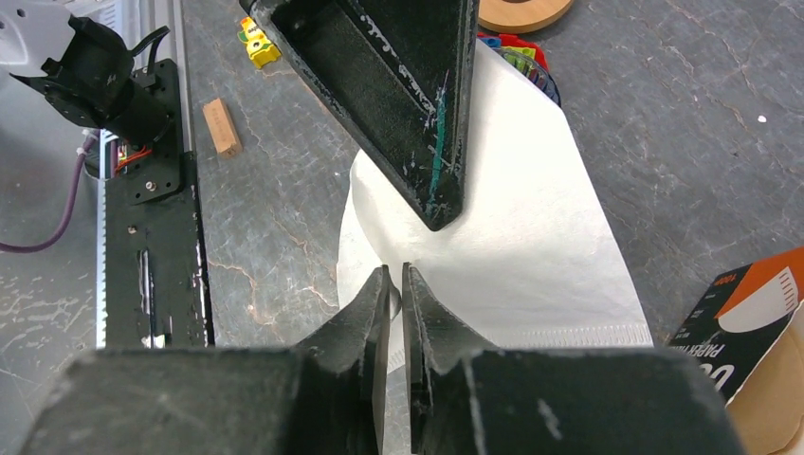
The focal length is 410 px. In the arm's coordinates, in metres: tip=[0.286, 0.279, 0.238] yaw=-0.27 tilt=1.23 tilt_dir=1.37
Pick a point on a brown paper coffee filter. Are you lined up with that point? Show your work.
Brown paper coffee filter: at (766, 408)
Where the gripper would land if lowered straight down: (445, 331)
Error right in the picture ≈ 0.177 m
Error up in the picture ≈ -0.052 m
Picture right, in the arm's axes = (cos(yaw), sin(yaw)) = (cos(-0.27), sin(-0.27)) = (0.964, -0.267)
Picture up, in the arm's axes = (-sin(yaw), cos(yaw)) = (0.267, 0.964)
Move = error right * picture right + error up * picture up = 0.177 * (0.964, -0.267) + (-0.052) * (0.267, 0.964) = (0.157, -0.097) m
Goal = tip + move = (0.286, 0.279) + (0.157, -0.097) = (0.443, 0.182) m
Distance to move = sqrt(0.157^2 + (-0.097)^2) = 0.185 m
Lined up (within 0.02 m)? 0.185 >= 0.02, so no
